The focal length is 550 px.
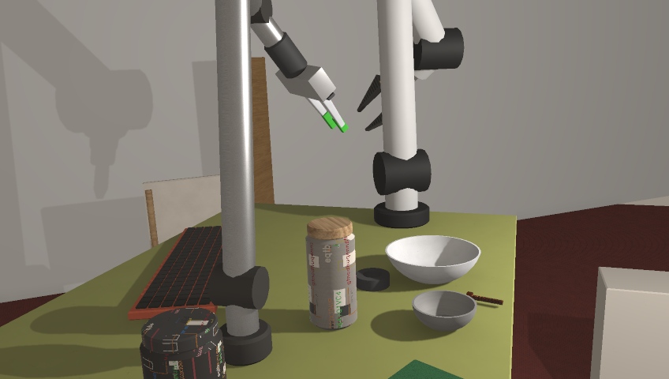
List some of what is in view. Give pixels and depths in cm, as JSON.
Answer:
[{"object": "jar", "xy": [331, 272], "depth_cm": 74.2}, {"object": "bowl", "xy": [432, 256], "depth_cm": 99.6}]

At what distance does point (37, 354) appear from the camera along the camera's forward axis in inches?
28.89

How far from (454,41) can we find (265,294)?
2.780ft

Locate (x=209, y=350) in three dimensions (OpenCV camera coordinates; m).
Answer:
(-0.126, 0.163, 0.551)

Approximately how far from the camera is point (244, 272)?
675mm

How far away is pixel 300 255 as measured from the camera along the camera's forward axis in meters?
1.07

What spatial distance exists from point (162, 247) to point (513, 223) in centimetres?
77.1

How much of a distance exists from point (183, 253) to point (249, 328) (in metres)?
0.42

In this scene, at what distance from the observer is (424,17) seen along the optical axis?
1.24 meters

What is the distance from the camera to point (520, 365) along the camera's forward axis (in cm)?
235.7

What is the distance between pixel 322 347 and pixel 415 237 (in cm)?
35.0

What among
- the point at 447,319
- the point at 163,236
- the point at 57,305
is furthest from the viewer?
the point at 163,236

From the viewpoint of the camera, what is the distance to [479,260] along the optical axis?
1006mm

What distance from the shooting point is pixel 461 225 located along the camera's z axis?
1223 mm

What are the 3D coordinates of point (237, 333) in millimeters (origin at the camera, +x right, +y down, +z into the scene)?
(-122, 182, 688)

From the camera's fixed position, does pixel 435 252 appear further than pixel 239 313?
Yes

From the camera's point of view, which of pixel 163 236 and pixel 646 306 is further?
pixel 163 236

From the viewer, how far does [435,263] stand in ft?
3.23
